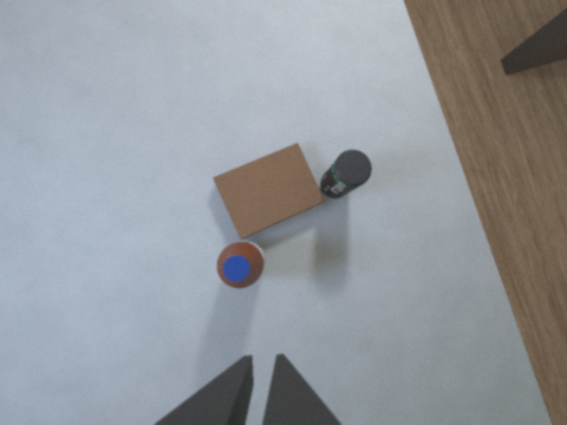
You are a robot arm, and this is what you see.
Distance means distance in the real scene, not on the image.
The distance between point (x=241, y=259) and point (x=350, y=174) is 181 millimetres.
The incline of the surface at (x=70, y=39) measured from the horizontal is 0°.
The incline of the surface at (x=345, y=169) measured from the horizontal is 1°.
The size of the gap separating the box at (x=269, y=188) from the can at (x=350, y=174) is 9 millimetres.
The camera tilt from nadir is 5°.
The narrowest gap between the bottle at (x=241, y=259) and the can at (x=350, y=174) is 143 millimetres.
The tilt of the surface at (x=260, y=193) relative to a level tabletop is 0°.
